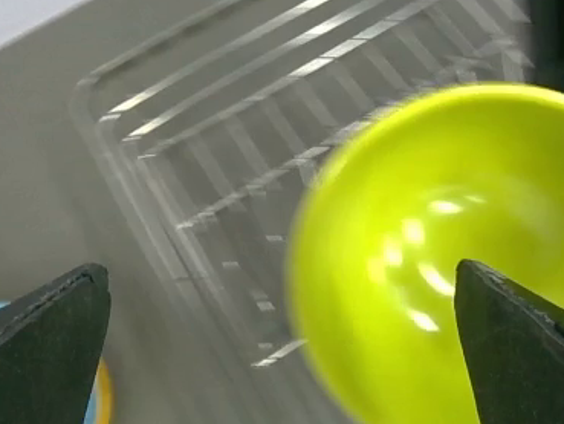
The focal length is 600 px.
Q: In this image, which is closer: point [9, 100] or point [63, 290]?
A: Point [63, 290]
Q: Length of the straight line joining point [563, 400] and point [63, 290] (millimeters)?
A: 93 millimetres
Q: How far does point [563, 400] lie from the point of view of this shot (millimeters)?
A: 92 millimetres
